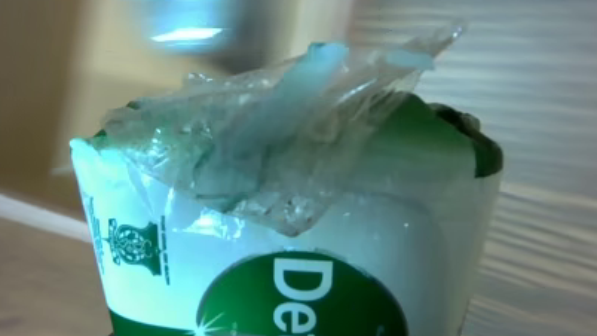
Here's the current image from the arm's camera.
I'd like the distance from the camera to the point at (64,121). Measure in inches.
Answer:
roughly 12.6 inches
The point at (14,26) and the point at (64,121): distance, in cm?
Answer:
roughly 7.6 centimetres
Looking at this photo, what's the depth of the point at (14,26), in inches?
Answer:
roughly 10.2 inches
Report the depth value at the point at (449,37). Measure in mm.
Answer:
roughly 276 millimetres
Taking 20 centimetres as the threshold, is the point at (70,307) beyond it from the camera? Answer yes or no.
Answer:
yes
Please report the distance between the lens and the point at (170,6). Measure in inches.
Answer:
roughly 12.2 inches
